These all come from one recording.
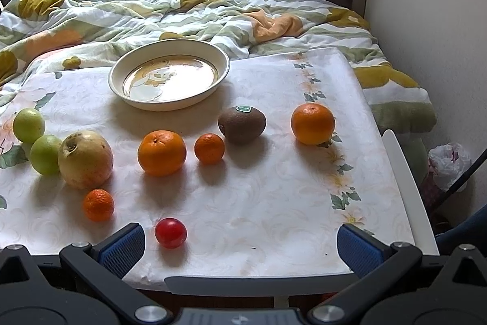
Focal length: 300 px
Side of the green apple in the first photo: left.
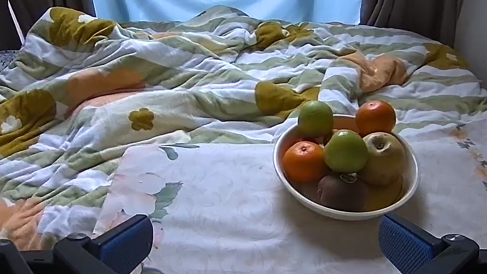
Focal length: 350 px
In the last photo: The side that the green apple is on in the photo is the right.
